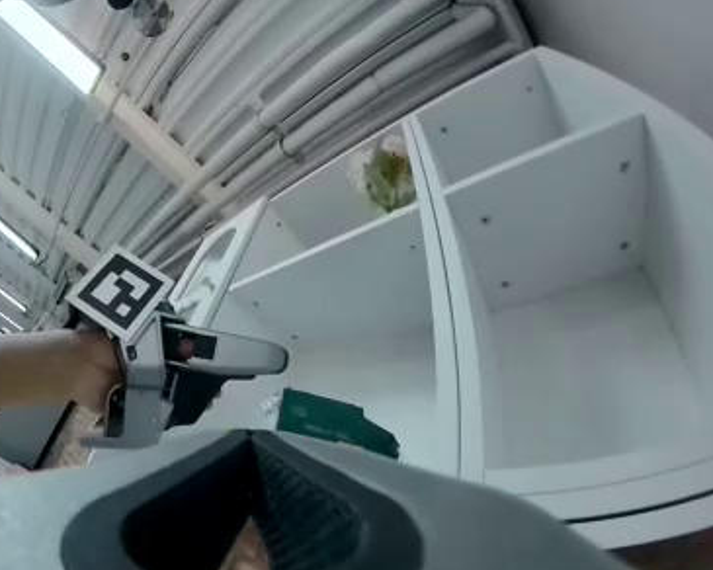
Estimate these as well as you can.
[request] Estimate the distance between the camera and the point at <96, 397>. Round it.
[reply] 15 centimetres
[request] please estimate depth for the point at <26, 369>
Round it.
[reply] 12 centimetres
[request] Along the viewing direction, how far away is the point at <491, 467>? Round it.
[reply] 20 centimetres
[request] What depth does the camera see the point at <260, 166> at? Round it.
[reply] 132 centimetres
